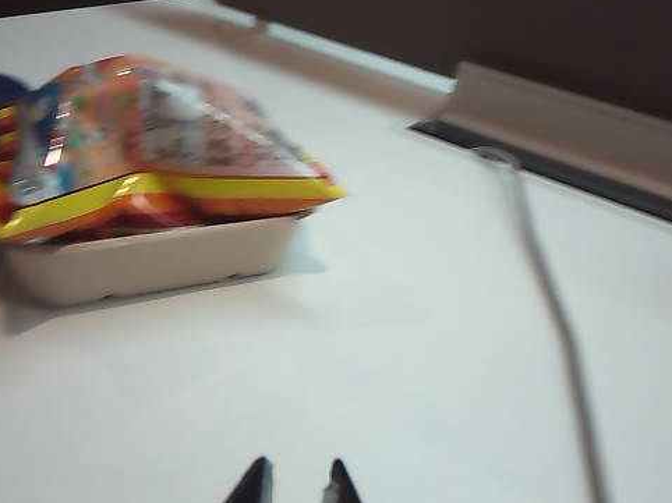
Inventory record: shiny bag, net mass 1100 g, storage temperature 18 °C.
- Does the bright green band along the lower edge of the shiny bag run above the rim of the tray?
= The band along the lower edge of the bag is yellow, not green, and it runs above the rim of the tray.
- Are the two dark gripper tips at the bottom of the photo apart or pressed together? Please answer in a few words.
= They are apart.
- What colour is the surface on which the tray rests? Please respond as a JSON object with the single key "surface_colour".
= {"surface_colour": "white"}
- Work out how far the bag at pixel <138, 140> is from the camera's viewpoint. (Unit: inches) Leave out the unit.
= 13.0
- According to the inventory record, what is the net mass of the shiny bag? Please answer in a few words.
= 1100 g
